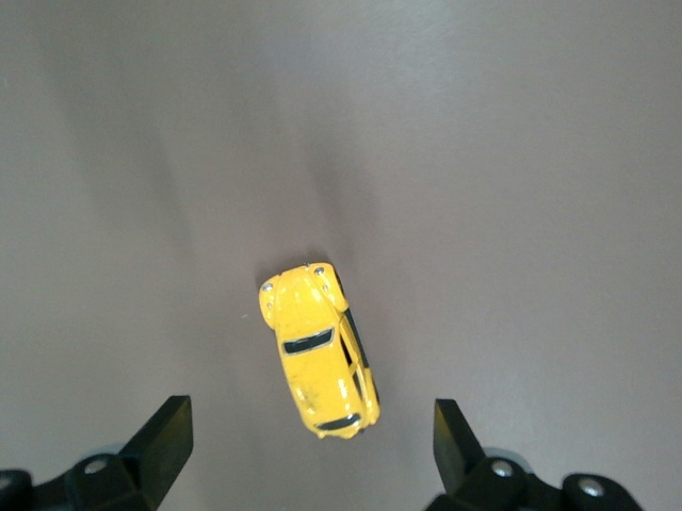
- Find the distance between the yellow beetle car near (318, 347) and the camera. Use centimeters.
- 21.6 cm
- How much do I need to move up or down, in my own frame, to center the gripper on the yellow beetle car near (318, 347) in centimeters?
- Up by 0.6 cm
